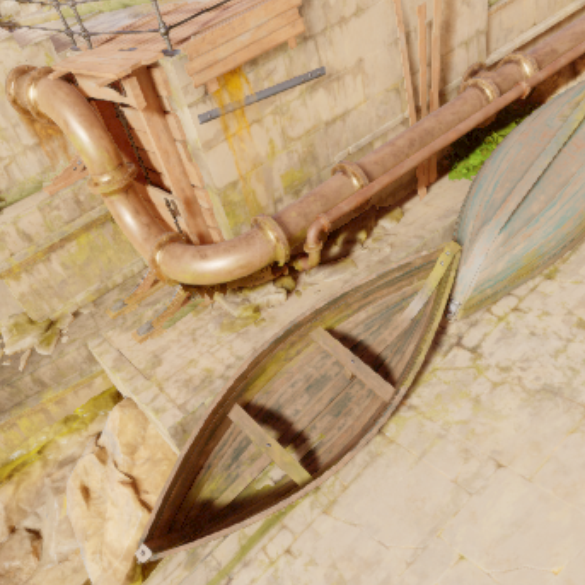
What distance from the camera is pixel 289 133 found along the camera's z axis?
7.92m

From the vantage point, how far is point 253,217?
24.9 feet

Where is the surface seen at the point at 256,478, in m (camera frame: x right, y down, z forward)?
(-0.49, 2.51, 7.01)

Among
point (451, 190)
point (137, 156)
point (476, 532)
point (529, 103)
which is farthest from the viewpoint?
point (529, 103)

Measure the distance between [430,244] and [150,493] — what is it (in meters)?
5.54

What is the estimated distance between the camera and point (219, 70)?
694 centimetres

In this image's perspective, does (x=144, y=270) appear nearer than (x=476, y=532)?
No

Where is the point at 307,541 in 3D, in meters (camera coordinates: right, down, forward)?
(0.19, 3.01, 6.18)

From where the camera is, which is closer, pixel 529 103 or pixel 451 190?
pixel 451 190

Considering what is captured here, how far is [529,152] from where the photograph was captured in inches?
320

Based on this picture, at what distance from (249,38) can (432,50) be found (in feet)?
9.96

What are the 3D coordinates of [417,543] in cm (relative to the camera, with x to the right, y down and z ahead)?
(139, 280, 577)

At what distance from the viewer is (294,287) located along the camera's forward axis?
835 cm

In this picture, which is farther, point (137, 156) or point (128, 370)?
point (137, 156)

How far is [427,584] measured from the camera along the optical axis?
541 cm

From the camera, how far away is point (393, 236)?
8.86 meters

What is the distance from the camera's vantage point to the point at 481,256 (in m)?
7.16

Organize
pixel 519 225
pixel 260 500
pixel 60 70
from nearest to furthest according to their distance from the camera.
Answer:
pixel 260 500, pixel 519 225, pixel 60 70

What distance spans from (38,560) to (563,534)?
7273 millimetres

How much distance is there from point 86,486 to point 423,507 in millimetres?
4824

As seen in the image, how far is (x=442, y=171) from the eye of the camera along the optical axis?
10186mm

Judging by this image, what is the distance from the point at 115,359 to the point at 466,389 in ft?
16.5

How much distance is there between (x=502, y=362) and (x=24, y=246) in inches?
293
